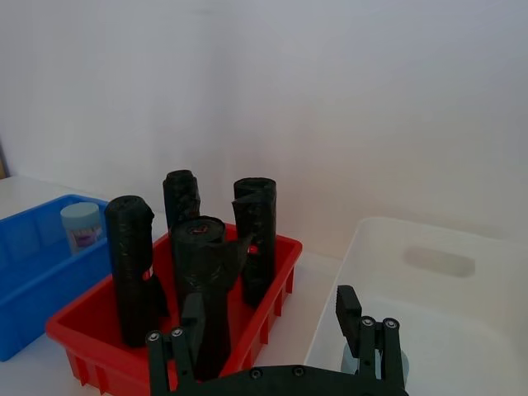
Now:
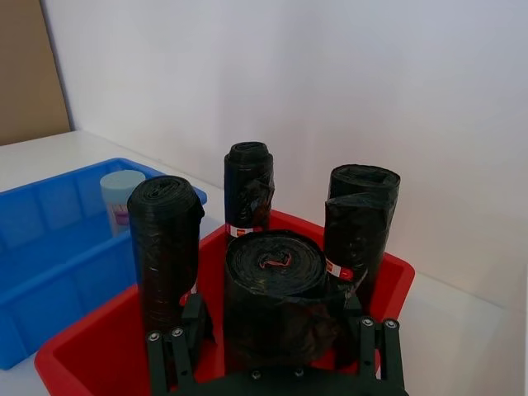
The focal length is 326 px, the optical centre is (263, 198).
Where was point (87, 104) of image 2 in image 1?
[23, 151]
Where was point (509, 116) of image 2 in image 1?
[345, 139]
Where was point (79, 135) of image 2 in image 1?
[16, 180]
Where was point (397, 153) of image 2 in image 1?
[286, 168]
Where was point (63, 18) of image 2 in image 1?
out of view
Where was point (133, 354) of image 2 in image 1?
[109, 328]
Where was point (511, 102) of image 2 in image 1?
[345, 130]
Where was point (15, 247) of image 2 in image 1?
out of view
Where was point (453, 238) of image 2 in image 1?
[332, 223]
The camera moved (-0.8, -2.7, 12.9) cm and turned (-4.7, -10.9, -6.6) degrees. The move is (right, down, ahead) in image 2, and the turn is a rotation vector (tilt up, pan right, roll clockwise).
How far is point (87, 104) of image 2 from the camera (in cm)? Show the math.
In image 1: (23, 151)
Lens distortion: small
With the camera's turn undone = (23, 151) rotated by (4.7, 10.9, 6.6) degrees = (112, 108)
Parallax in x = 112 - 87 = 25 px
Pixels from centre = 112 - 263 = -151 px
Depth = (focal length * move right - pixels from centre * move ahead) / parallax = (326 * (-0.8) - (-151) * 12.9) / 25 = (-260.8 - (-1947.9)) / 25 = 1687.1 / 25 = 67.5 cm
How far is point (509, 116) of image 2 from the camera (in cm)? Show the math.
In image 1: (345, 139)
Lens distortion: small
With the camera's turn undone = (345, 139) rotated by (4.7, 10.9, 6.6) degrees = (426, 120)
Parallax in x = 426 - 509 = -83 px
Pixels from centre = 426 - 263 = 163 px
Depth = (focal length * move right - pixels from centre * move ahead) / parallax = (326 * (-0.8) - 163 * 12.9) / (-83) = (-260.8 - 2102.7) / (-83) = -2363.5 / (-83) = 28.5 cm
